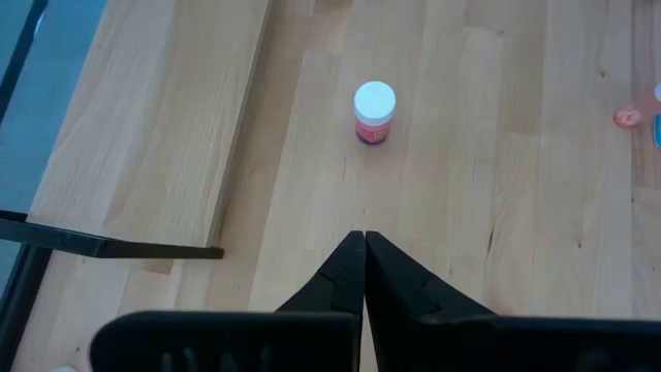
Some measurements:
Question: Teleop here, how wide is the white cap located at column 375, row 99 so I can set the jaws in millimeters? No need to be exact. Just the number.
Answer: 38

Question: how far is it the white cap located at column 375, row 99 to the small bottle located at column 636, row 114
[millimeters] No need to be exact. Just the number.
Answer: 286

